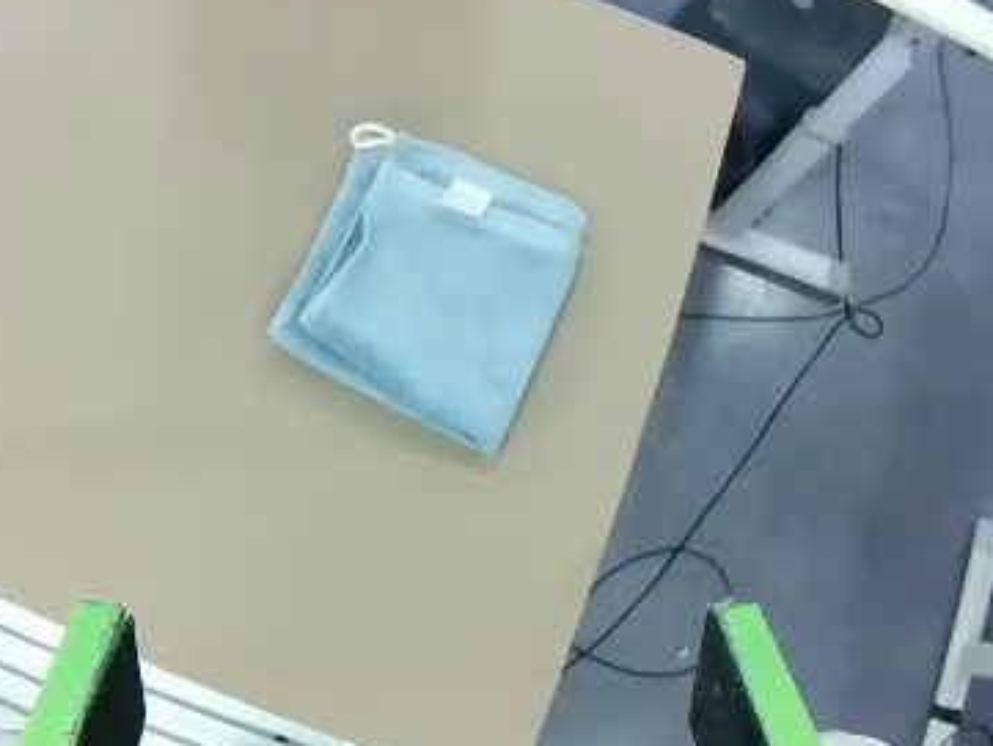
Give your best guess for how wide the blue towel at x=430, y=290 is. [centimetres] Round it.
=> 18 centimetres
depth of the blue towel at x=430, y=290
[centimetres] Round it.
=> 69 centimetres
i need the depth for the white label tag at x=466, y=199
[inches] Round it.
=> 28 inches
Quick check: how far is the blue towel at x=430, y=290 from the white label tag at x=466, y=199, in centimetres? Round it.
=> 8 centimetres
